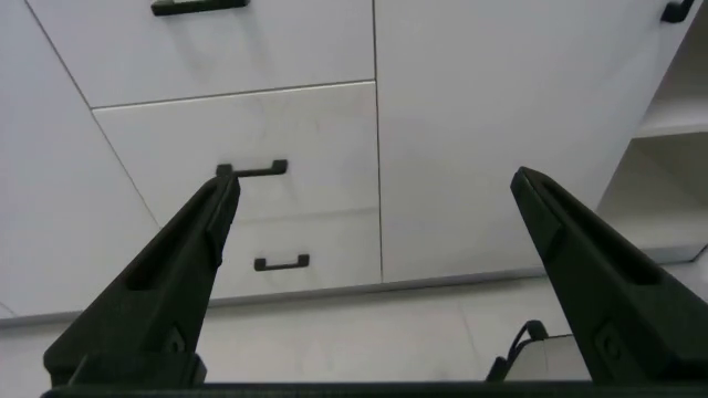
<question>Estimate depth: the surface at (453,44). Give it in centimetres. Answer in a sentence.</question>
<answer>The surface at (453,44) sits about 44.3 cm away.</answer>
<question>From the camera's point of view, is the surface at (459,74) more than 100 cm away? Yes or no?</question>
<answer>no</answer>
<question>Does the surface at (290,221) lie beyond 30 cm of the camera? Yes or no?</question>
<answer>yes</answer>
